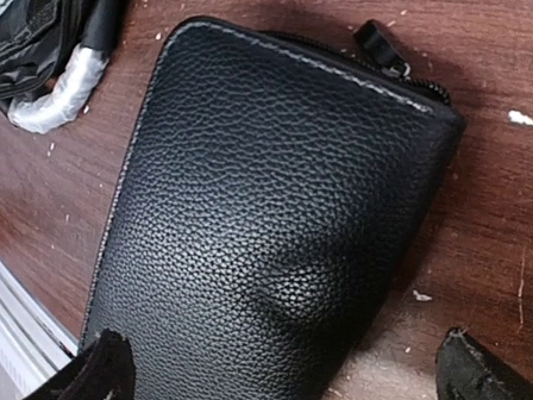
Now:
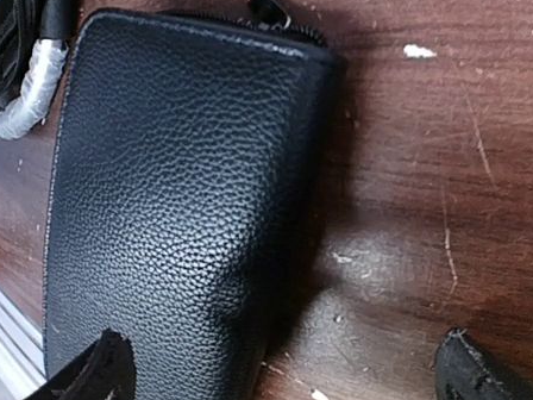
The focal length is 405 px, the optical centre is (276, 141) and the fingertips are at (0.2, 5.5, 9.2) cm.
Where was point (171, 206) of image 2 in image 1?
[273, 239]
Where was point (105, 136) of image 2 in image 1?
[197, 155]
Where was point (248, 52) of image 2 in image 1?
[381, 102]
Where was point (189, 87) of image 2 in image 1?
[311, 124]
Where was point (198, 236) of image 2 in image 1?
[301, 271]
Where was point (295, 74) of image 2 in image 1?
[427, 132]
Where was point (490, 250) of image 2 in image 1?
out of view
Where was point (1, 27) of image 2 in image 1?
[37, 16]
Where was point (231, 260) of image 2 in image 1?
[334, 299]
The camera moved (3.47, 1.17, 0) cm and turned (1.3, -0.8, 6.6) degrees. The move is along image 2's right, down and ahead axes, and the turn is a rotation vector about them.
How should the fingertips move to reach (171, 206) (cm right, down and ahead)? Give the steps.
Same point in image 1: (273, 239)
Lens distortion: small
Corrected for the turn = (273, 239) rotated by (-1.3, 0.8, -6.6) degrees = (291, 248)
Parallax in x = 291 - 171 = 120 px
Pixels from centre = 291 - 276 = 15 px
Depth = (focal length * move right - pixels from centre * move ahead) / parallax = (405 * 3.47 - 15 * 0) / 120 = (1405.35 - 0) / 120 = 1405.35 / 120 = 11.7 cm
Right of the camera: about -3.2 cm
Down from the camera: about 2.0 cm
Offset = (right, down, depth) - fingertips = (-3.2, 2.0, 11.7) - (0.2, 5.5, 9.2) = (-3.4, -3.5, 2.5) cm
If I closed now, would that point be between the fingertips? no
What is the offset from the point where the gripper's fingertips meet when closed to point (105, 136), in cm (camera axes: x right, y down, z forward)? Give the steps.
Same point in image 1: (197, 155)
Lens distortion: too large to triangulate
Depth by eye: about 12.8 cm
Right of the camera: about -5.8 cm
Down from the camera: about -0.2 cm
Offset = (right, down, depth) - fingertips = (-5.8, -0.2, 12.8) - (0.2, 5.5, 9.2) = (-6.0, -5.7, 3.6) cm
If I closed now, would that point be between the fingertips? no
